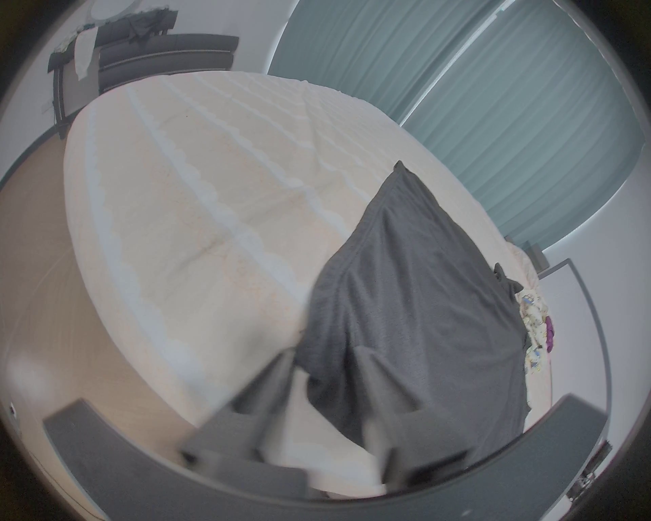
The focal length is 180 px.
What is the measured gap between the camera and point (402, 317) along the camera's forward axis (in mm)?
145

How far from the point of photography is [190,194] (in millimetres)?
108

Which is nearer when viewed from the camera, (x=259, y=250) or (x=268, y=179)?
(x=259, y=250)

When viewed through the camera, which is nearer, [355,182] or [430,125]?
[355,182]

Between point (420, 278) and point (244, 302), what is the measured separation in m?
0.180

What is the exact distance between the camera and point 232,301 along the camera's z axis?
0.091 metres

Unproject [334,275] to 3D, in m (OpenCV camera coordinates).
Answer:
(0.007, 0.011, 0.130)

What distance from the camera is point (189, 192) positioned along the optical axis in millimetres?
108

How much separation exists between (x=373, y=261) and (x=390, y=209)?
96mm

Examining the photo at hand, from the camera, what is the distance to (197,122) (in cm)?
14.9

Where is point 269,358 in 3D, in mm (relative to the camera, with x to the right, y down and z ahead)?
(-30, 53, 86)

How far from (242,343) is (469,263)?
364 mm

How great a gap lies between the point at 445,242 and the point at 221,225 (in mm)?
316

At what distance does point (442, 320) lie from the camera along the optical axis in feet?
0.564

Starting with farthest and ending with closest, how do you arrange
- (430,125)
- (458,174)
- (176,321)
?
(458,174), (430,125), (176,321)

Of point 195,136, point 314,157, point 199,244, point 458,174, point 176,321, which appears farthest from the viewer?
point 458,174

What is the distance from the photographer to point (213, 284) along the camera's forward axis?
0.297ft

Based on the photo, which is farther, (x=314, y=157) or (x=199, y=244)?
(x=314, y=157)

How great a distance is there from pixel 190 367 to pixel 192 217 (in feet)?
0.305

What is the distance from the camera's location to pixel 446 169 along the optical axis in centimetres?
85.3

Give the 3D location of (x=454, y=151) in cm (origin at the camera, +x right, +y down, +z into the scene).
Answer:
(103.3, -87.0, 106.4)

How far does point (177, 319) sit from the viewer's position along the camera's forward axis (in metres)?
0.073

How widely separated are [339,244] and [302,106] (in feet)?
1.187
